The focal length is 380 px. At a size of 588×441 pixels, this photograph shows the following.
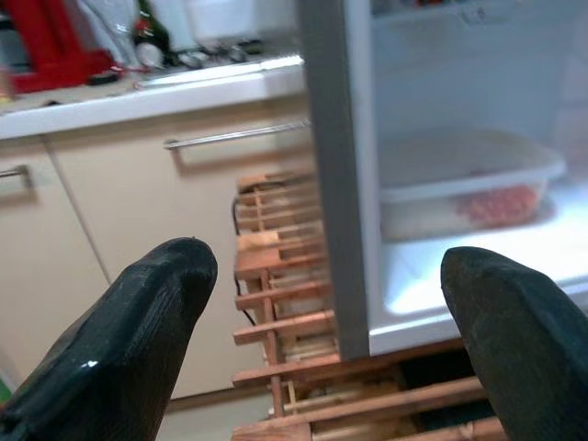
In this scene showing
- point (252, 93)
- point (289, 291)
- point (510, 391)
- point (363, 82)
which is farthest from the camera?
point (252, 93)

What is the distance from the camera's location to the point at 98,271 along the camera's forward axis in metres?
0.714

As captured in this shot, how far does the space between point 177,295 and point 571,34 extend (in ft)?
1.610

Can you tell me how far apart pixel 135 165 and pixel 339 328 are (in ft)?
1.667

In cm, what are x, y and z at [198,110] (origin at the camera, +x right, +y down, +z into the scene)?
(-16.0, -17.7, 59.9)

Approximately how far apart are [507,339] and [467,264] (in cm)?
2.1

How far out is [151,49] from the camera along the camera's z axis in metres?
0.923

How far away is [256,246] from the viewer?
0.441m

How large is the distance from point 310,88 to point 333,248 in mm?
96

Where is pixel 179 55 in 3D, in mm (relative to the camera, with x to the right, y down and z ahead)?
(-277, -386, 865)

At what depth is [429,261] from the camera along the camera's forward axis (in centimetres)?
31.7

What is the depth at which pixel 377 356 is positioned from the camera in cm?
28.2

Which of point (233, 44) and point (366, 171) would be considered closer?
point (366, 171)

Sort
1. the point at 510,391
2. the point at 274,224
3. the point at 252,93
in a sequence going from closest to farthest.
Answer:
the point at 510,391 < the point at 274,224 < the point at 252,93

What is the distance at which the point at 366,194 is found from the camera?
8.64 inches

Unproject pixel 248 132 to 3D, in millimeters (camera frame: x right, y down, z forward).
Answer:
(-82, -144, 612)

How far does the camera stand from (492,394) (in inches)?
3.11

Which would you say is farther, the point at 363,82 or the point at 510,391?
the point at 363,82

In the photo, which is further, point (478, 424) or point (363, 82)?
point (478, 424)

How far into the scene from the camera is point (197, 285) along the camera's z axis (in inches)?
3.49

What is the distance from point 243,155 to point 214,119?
0.076m

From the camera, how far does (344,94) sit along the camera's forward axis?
0.618ft

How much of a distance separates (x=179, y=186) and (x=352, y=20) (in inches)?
21.12
